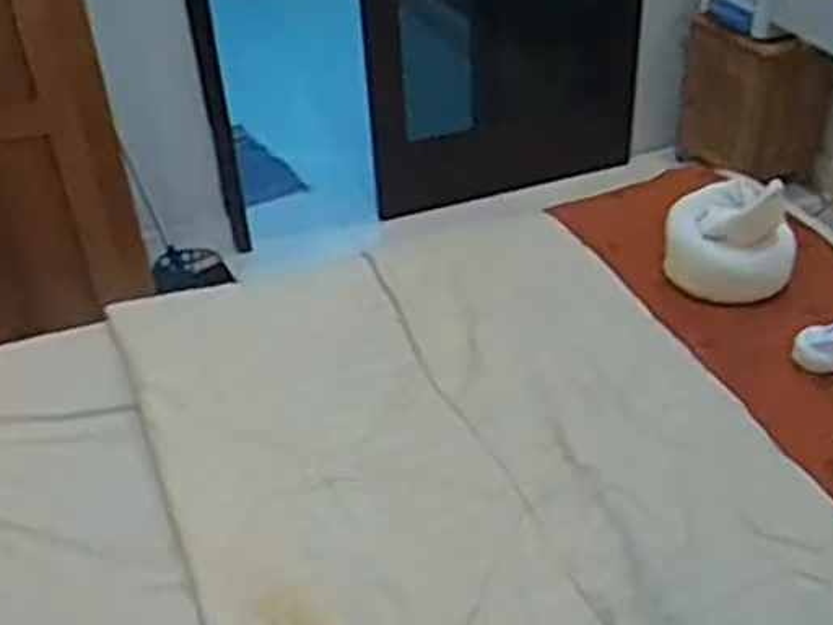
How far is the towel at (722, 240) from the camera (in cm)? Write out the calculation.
Edges: (662, 247), (797, 247)
Physical span ≈ 19.6 cm
Apparent span = 797 - 662 = 135 px
Focal length ≈ 1040 px
Distance from the camera = focal length · physical span / apparent span = 1040 · 19.6 / 135 = 151.0 cm
